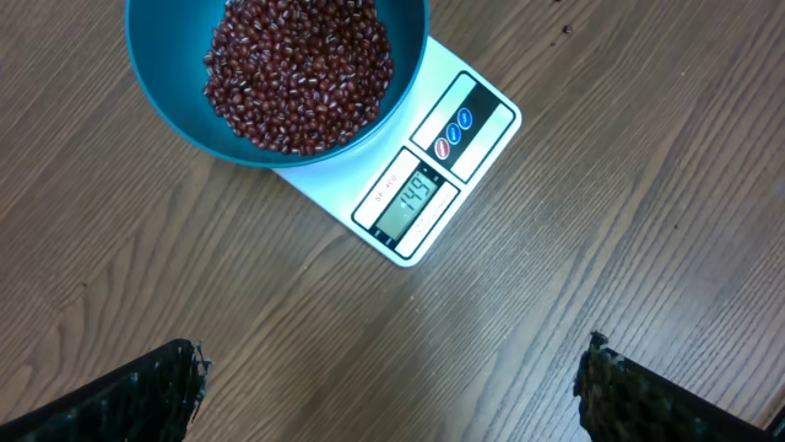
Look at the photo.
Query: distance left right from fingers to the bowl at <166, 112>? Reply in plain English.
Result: Approximately 4.9 in to the left.
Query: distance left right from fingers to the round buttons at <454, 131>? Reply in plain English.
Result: Approximately 1.8 in to the right.
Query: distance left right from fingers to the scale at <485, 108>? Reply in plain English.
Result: Approximately 2.7 in to the right.
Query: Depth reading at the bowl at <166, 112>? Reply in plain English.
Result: I'd say 8.5 in.
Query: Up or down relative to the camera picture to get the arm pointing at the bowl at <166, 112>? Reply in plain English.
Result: Up, toward the bowl at <166, 112>.
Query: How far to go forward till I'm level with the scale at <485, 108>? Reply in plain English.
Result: The scale at <485, 108>: 9.4 in.
